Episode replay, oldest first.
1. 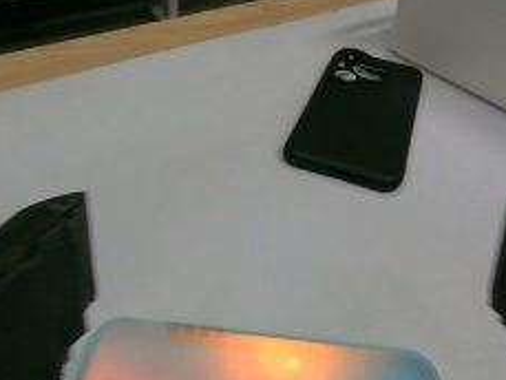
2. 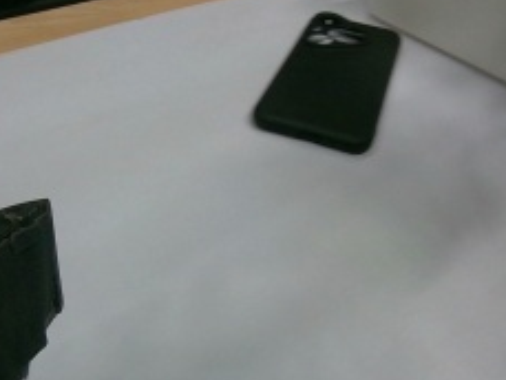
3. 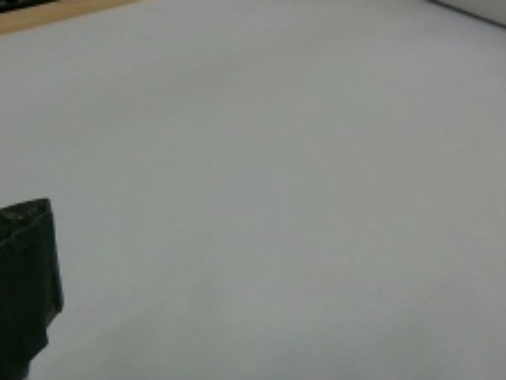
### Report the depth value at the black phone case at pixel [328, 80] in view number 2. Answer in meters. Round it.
0.33

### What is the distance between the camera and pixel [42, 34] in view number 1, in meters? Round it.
1.70

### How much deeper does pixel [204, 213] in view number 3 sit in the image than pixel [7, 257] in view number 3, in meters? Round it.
0.15

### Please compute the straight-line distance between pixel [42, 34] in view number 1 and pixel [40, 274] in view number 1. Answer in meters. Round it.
1.86

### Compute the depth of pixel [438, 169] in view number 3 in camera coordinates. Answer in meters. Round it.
0.26

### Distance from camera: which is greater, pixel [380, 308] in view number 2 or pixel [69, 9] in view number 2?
pixel [69, 9] in view number 2

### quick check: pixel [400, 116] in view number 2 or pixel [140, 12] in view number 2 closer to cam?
pixel [400, 116] in view number 2

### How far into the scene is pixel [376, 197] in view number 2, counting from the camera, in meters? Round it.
0.26

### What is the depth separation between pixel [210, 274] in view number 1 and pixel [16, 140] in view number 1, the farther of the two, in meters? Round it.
0.06

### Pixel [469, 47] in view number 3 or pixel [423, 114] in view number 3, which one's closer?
pixel [423, 114] in view number 3

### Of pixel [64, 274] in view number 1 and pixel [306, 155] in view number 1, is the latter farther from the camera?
yes

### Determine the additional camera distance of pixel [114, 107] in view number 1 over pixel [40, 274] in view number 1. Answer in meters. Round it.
0.26

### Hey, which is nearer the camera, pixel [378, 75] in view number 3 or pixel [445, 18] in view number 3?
pixel [378, 75] in view number 3

